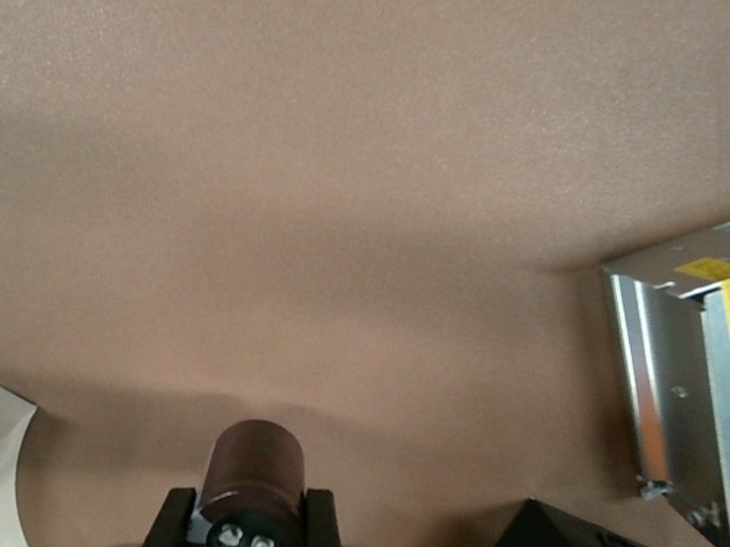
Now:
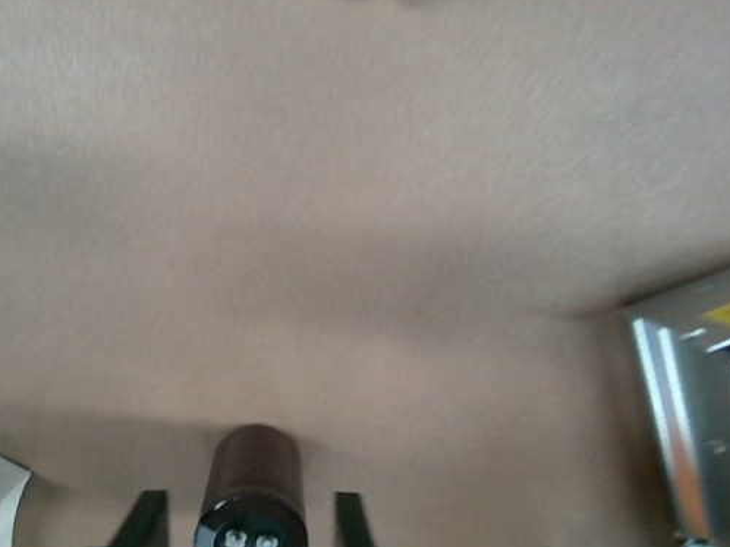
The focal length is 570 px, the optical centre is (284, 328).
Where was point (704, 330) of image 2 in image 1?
[674, 283]
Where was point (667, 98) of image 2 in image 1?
[654, 66]
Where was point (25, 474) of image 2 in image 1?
[32, 408]
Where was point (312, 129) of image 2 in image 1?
[322, 80]
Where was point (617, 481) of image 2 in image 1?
[589, 428]
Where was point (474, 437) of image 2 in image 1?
[460, 383]
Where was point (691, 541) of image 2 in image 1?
[651, 484]
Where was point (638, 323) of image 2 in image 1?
[615, 278]
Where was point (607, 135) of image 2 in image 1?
[597, 99]
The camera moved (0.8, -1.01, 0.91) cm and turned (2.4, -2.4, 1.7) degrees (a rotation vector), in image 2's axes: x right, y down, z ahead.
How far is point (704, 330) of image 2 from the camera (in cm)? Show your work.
Match in image 1: (674, 283)
Lens distortion: small
Without the rotation = (674, 283) rotated by (-2.4, 2.4, -1.7) degrees = (708, 294)
Parallax in y = 294 - 330 = -36 px
Pixels from centre = 294 - 328 = -34 px
Depth = (focal length * move down - pixels from centre * move ahead) / parallax = (570 * (-1.01) - (-34) * 0.91) / (-36) = (-575.7 - (-30.94)) / (-36) = -544.76 / (-36) = 15.1 cm
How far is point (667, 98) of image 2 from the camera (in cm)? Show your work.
Match in image 1: (654, 66)
Lens distortion: small
Without the rotation = (654, 66) rotated by (-2.4, 2.4, -1.7) degrees = (674, 76)
Parallax in y = 76 - 98 = -22 px
Pixels from centre = 76 - 328 = -252 px
Depth = (focal length * move down - pixels from centre * move ahead) / parallax = (570 * (-1.01) - (-252) * 0.91) / (-22) = (-575.7 - (-229.32)) / (-22) = -346.38 / (-22) = 15.7 cm
